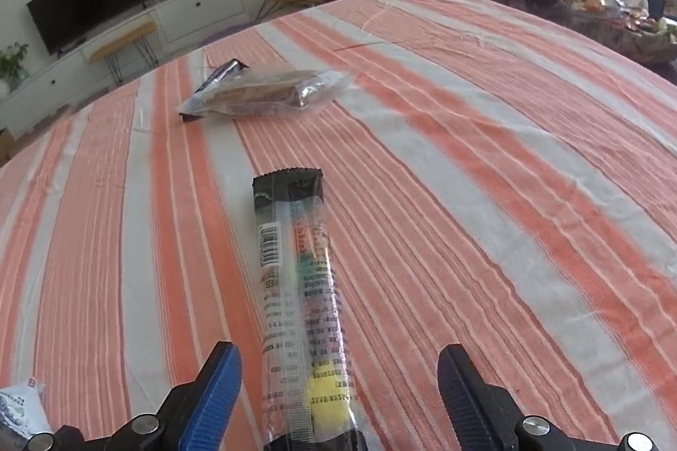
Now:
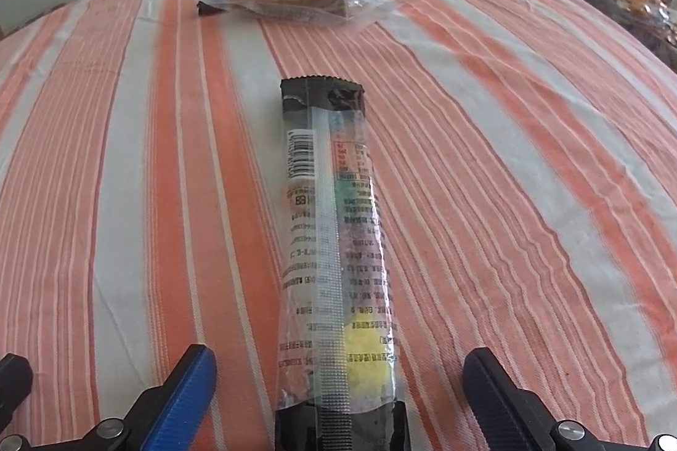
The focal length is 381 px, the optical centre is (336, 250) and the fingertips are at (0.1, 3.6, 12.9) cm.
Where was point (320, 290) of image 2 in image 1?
[287, 352]
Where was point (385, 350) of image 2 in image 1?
[340, 392]
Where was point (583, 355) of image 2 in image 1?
[533, 371]
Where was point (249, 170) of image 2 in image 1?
[235, 262]
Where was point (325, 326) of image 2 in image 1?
[293, 379]
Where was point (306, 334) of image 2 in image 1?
[279, 386]
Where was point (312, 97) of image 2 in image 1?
[276, 191]
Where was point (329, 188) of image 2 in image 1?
[291, 270]
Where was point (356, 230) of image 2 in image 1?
[314, 301]
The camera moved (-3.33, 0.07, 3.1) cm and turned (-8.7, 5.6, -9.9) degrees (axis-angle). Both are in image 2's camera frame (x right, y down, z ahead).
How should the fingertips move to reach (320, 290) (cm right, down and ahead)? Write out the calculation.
Match in image 1: (287, 352)
Lens distortion: small
With the camera's turn undone = (287, 352) rotated by (8.7, -5.6, 9.9) degrees = (239, 281)
Parallax in x = 239 - 320 = -81 px
Pixels from centre = 239 - 336 = -97 px
Depth = (focal length * move right - pixels from centre * move ahead) / parallax = (381 * (-3.33) - (-97) * 3.1) / (-81) = (-1268.73 - (-300.7)) / (-81) = -968.03 / (-81) = 12.0 cm
Right of the camera = (x - centre x) * depth / focal length = (320 - 336) * 12.0 / 381 = -0.5 cm
Down from the camera = (y - centre y) * depth / focal length = (290 - 250) * 12.0 / 381 = 1.3 cm
From the fingertips = (right, down, depth) - fingertips = (-0.5, 1.3, 12.0) - (0.1, 3.6, 12.9) = (-0.6, -2.3, -0.9) cm
Between the fingers? no
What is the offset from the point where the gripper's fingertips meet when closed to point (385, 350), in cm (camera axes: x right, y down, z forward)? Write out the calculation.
Match in image 1: (340, 392)
Lens distortion: small
With the camera's turn undone = (340, 392) rotated by (8.7, -5.6, 9.9) degrees = (285, 326)
Parallax in x = 285 - 385 = -100 px
Pixels from centre = 285 - 336 = -51 px
Depth = (focal length * move right - pixels from centre * move ahead) / parallax = (381 * (-3.33) - (-51) * 3.1) / (-100) = (-1268.73 - (-158.1)) / (-100) = -1110.63 / (-100) = 11.1 cm
Right of the camera = (x - centre x) * depth / focal length = (385 - 336) * 11.1 / 381 = 1.4 cm
Down from the camera = (y - centre y) * depth / focal length = (350 - 250) * 11.1 / 381 = 2.9 cm
From the fingertips = (right, down, depth) - fingertips = (1.4, 2.9, 11.1) - (0.1, 3.6, 12.9) = (1.3, -0.7, -1.8) cm
Between the fingers? maybe
